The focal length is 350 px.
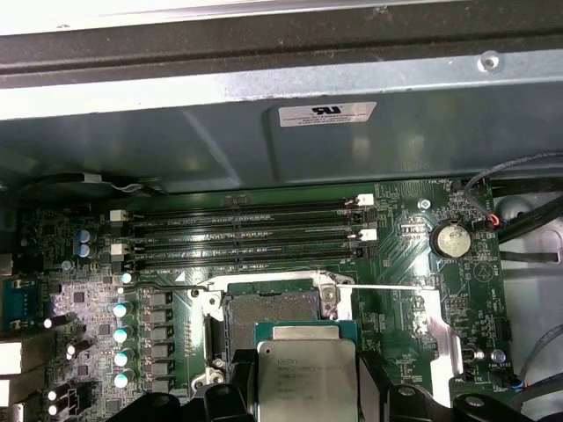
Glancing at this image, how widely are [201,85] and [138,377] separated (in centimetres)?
20.2

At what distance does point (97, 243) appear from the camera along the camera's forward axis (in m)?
0.222

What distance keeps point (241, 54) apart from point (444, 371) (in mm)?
162

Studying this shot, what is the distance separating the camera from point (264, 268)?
0.216 meters

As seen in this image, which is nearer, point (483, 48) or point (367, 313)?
point (483, 48)

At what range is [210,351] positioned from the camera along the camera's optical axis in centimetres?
21.1

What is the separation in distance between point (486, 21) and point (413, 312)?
17.6 centimetres

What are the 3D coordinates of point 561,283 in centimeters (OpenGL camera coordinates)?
(18.3, -4.4, -22.4)

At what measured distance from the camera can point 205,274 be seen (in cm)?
21.8

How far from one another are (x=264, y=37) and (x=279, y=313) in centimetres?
16.9

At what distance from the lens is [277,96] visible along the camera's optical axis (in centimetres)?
7.3

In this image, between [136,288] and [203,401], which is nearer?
[203,401]

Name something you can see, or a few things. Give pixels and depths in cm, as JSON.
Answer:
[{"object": "green board", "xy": [405, 255], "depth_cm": 21.5}, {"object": "cpu", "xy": [303, 368], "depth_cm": 14.7}]

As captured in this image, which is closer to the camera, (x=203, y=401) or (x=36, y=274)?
(x=203, y=401)

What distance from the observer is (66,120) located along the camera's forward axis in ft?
0.254

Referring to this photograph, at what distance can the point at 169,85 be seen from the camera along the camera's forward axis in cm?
7.4

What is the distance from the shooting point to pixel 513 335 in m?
0.221

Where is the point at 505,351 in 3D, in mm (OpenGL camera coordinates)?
(136, -81, -208)
